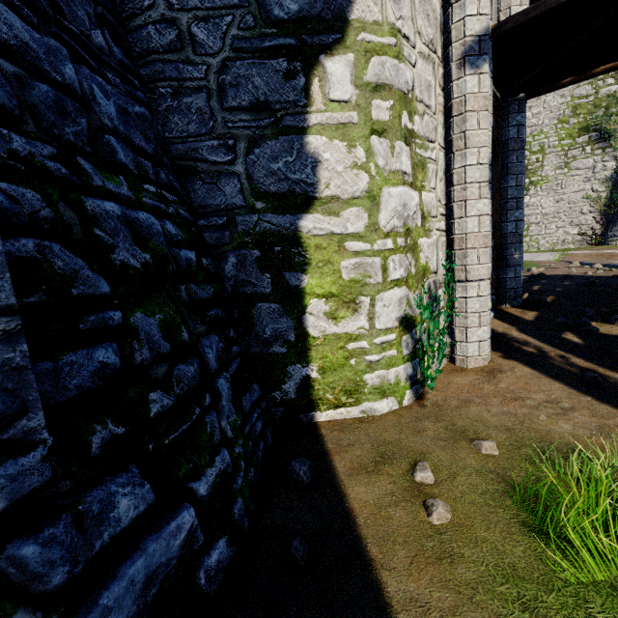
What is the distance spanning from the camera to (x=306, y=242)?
3766 mm

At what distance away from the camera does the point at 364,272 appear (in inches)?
152

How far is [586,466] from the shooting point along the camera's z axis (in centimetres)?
290

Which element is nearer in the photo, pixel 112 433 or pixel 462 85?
pixel 112 433

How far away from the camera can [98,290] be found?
5.97ft

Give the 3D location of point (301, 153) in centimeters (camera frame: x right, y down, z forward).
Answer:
(-8, -182, 360)

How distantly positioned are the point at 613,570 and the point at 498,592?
791 mm

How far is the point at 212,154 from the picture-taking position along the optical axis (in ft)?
11.7

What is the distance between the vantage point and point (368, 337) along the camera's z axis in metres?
3.99

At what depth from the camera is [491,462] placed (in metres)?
3.08

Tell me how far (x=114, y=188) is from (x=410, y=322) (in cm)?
364

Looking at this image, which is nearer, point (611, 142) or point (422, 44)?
point (422, 44)

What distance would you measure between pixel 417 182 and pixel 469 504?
12.3 ft

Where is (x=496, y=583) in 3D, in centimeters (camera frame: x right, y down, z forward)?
(120, 176, 197)

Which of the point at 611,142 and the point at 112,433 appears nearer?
the point at 112,433

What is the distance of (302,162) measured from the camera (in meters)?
3.62

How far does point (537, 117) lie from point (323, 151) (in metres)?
30.2

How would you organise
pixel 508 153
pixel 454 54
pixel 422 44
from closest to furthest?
pixel 422 44 → pixel 454 54 → pixel 508 153

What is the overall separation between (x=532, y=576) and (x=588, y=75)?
26.6 feet

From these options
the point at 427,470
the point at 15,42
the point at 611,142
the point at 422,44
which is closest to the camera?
the point at 15,42

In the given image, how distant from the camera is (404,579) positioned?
2.05 metres

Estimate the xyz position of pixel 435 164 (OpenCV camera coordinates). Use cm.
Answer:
(192, -218, 467)

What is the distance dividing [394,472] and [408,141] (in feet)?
12.9
